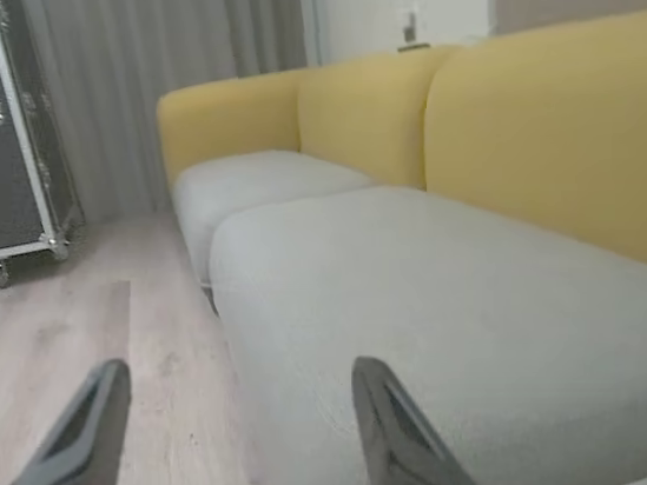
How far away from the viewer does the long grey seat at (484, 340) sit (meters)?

0.65 m

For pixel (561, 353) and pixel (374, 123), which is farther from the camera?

pixel (374, 123)

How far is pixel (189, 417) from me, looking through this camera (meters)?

1.19 m

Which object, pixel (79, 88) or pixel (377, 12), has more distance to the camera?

pixel (79, 88)

